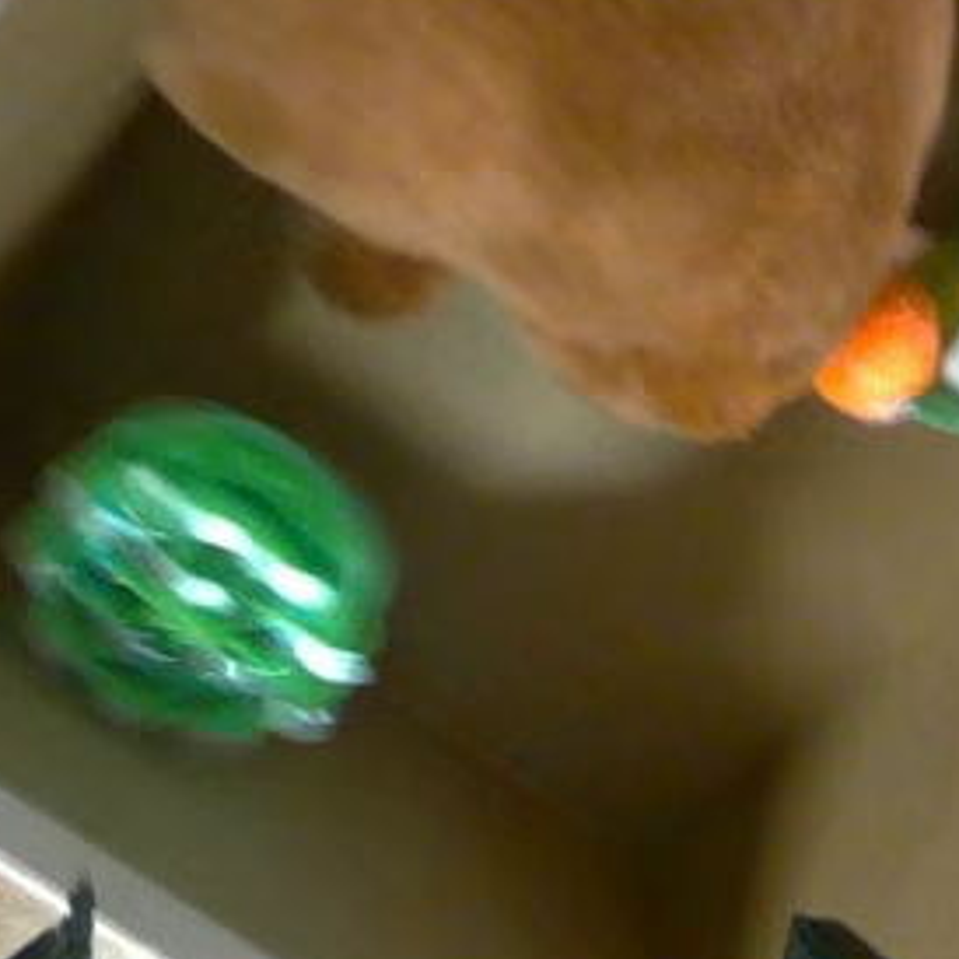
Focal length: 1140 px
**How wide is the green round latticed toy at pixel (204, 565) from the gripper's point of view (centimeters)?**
around 6 centimeters

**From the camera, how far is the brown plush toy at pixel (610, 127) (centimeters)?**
around 13 centimeters

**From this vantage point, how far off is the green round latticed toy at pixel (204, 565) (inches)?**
around 8 inches

